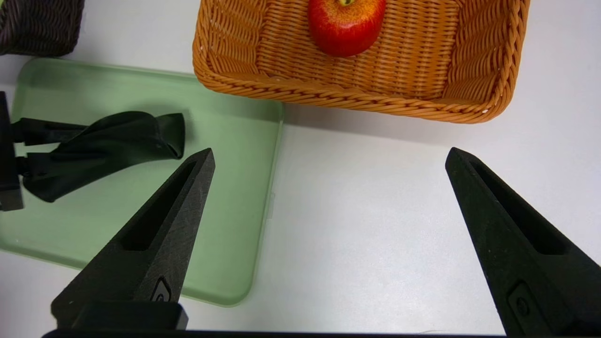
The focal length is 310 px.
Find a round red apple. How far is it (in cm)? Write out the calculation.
Pixel: (346, 23)
Edge pixels: (309, 28), (380, 28)
Size in the image = 380 - 309 = 71 px
Physical size ≈ 7.0 cm
Distance = focal length * physical size / size in the image = 310 * 7.0 / 71 = 30.6 cm
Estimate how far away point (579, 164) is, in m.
0.326
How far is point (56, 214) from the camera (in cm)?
40.7
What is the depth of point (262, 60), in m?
0.367
